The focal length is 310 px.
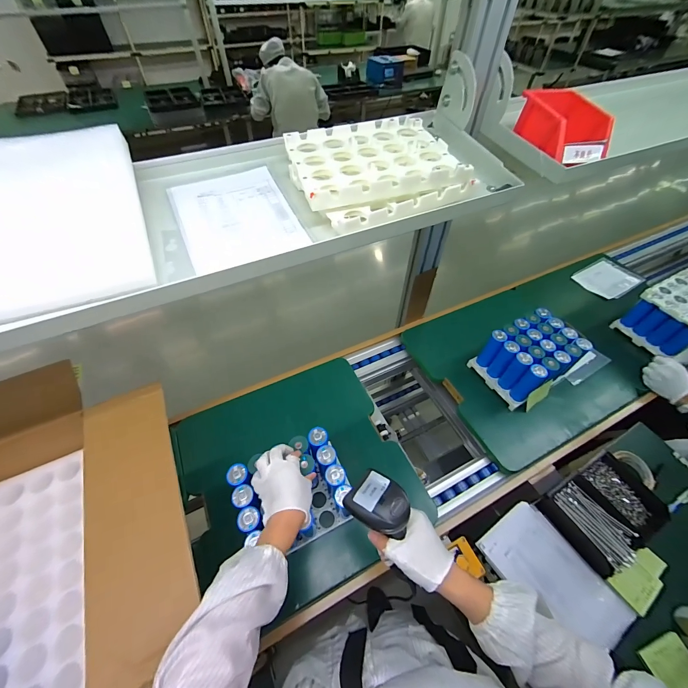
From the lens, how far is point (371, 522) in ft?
1.32

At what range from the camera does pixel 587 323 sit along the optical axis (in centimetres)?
109.5

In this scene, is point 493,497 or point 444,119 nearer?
point 444,119

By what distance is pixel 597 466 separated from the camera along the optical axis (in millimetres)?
747

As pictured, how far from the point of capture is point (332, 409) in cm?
87.9

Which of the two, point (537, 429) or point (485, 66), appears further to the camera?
point (537, 429)

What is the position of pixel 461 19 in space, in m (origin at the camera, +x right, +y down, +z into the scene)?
(0.185, -0.512, 0.489)

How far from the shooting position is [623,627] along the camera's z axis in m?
0.59

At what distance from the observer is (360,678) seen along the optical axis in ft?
1.27

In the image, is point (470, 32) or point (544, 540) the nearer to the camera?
point (470, 32)

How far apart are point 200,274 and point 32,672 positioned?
0.66 m

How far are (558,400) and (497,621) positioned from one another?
0.67m

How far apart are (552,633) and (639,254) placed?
1.75 metres

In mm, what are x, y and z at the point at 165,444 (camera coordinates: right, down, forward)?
(-314, 177, 544)

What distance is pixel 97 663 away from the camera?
384 millimetres

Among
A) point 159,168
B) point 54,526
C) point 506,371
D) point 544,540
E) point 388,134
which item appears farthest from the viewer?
point 506,371

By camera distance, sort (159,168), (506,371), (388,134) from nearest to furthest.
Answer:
1. (159,168)
2. (388,134)
3. (506,371)

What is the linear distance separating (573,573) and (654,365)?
629 millimetres

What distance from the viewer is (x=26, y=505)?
597 millimetres

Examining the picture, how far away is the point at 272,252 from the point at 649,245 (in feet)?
6.29

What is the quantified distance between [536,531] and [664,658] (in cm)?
25.1

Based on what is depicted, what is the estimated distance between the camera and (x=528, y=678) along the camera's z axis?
0.37 m

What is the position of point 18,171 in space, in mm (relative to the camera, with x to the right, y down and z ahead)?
(-425, -225, 403)
